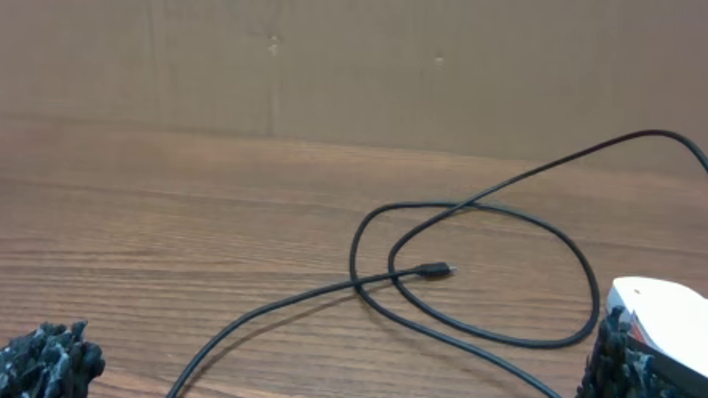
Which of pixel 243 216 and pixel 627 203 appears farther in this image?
pixel 627 203

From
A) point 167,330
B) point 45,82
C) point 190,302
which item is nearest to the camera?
point 167,330

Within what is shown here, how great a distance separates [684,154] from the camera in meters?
0.600

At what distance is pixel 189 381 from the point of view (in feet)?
1.039

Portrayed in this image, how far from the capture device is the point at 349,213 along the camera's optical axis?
1.625 ft

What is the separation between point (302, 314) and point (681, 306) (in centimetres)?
23.8

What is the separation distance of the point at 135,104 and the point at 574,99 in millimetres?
533

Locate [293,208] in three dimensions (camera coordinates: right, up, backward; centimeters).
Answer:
(-5.8, -0.8, -49.6)

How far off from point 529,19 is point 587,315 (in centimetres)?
32.3

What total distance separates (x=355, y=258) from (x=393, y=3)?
0.294m

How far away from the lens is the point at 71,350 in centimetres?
9.0

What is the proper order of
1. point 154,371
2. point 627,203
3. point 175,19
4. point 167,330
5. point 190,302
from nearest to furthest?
point 154,371, point 167,330, point 190,302, point 627,203, point 175,19

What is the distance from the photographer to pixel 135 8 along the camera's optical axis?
59.3cm

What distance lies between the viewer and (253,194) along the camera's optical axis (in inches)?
20.38

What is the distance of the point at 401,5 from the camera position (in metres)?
0.559

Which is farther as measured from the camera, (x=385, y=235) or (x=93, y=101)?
(x=93, y=101)

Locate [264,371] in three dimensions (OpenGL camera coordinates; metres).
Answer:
(-0.055, -0.106, -0.326)

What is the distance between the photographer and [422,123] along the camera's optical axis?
2.026 feet

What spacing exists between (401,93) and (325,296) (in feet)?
0.985

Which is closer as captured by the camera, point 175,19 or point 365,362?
point 365,362

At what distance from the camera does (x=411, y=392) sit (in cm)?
32.0

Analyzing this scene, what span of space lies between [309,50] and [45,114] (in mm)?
370

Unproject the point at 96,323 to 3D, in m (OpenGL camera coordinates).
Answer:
(-0.175, -0.085, -0.353)
